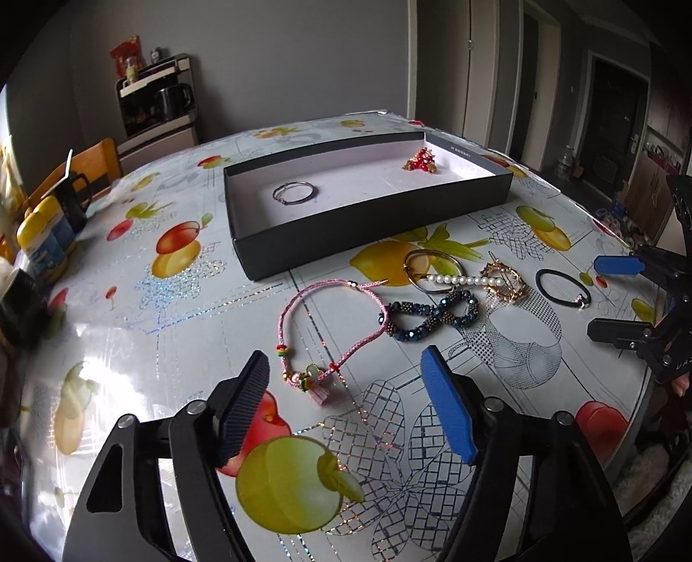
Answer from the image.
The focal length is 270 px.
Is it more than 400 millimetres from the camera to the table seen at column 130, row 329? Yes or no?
no

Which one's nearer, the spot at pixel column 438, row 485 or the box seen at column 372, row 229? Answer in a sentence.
Of the spot at pixel column 438, row 485 and the box seen at column 372, row 229, the one in front from the camera's view is the spot at pixel column 438, row 485.

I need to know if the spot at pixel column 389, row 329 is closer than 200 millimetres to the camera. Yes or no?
yes

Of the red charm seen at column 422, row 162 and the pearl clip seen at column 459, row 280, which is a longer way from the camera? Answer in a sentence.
Of the pair the red charm seen at column 422, row 162 and the pearl clip seen at column 459, row 280, the one farther out is the red charm.

